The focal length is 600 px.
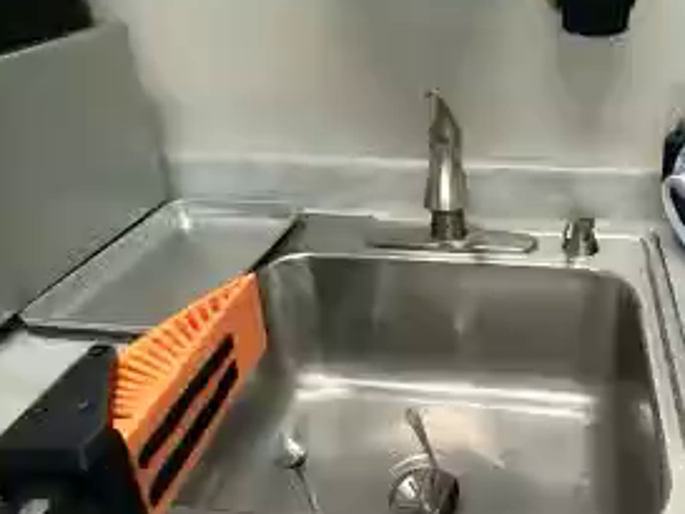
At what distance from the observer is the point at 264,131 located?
1.039 metres

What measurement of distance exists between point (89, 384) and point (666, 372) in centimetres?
62.8

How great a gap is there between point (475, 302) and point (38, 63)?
2.114 ft

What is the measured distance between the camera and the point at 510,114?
0.884 m

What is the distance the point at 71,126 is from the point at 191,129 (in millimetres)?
228

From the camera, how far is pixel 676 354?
637mm

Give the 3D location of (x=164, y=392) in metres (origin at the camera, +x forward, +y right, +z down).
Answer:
(0.150, -0.037, 0.028)

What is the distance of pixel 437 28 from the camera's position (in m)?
0.852

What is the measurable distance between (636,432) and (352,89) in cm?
63.3

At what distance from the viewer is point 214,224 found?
1064 millimetres

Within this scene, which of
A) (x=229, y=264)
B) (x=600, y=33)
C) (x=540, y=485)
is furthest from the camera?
(x=229, y=264)

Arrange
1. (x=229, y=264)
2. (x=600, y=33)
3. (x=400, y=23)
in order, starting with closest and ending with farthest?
(x=600, y=33), (x=400, y=23), (x=229, y=264)

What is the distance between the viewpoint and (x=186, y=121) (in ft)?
3.531

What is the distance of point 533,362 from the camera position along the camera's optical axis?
0.890 m

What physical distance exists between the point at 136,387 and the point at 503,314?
0.780m

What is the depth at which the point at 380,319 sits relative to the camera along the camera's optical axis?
37.34 inches

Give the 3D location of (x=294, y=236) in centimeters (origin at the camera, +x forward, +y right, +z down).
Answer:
(99.0, -7.0, -3.4)

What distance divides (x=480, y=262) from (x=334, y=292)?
0.748 ft

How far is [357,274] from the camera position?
929 mm

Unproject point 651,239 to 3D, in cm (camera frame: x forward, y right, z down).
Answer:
(82.8, 45.4, -1.8)

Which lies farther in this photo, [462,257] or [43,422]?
[462,257]

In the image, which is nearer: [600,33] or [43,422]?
[43,422]
